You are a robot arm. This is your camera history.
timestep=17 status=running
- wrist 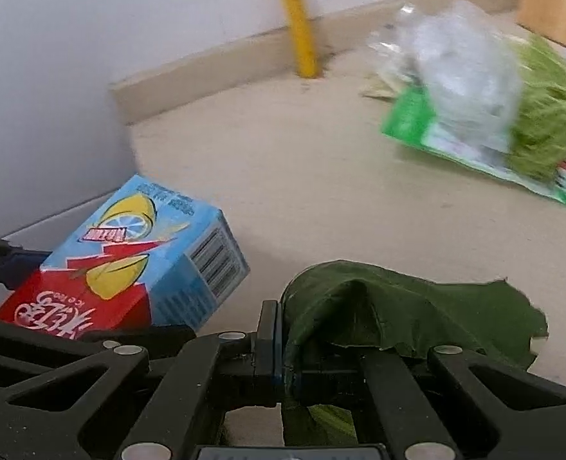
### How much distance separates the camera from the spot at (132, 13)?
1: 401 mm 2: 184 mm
1

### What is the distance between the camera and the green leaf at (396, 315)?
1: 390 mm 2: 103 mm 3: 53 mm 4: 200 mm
2

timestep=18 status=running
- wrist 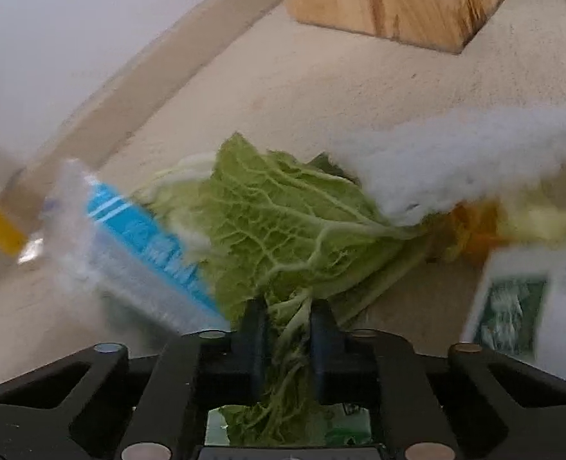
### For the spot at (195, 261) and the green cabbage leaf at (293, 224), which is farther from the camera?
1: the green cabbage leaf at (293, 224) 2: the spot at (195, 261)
2

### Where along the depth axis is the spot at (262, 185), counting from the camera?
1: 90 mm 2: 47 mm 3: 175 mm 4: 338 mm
3

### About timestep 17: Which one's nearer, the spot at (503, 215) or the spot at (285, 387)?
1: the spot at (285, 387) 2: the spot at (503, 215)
1

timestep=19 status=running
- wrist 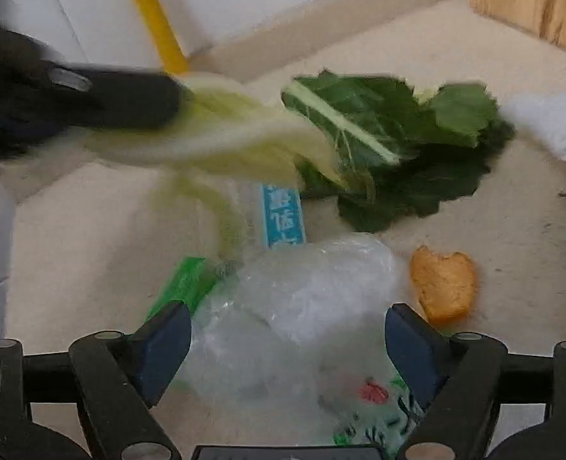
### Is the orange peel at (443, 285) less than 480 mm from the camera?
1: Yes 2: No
1

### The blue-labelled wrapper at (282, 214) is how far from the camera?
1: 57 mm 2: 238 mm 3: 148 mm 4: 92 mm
2

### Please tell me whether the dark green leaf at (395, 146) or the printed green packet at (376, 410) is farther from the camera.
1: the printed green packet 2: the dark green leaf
2

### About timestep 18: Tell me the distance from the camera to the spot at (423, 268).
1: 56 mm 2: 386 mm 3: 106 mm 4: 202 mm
4

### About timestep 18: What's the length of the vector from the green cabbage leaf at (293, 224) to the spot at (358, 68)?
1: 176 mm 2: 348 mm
1

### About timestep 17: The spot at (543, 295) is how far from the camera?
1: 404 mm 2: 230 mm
2

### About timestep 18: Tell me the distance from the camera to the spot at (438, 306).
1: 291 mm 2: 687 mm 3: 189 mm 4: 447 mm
3

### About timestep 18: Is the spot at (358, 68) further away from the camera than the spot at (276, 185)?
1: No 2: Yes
2

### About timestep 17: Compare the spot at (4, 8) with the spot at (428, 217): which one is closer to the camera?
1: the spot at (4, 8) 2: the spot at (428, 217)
2

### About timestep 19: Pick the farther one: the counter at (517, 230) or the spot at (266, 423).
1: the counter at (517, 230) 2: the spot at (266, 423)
1

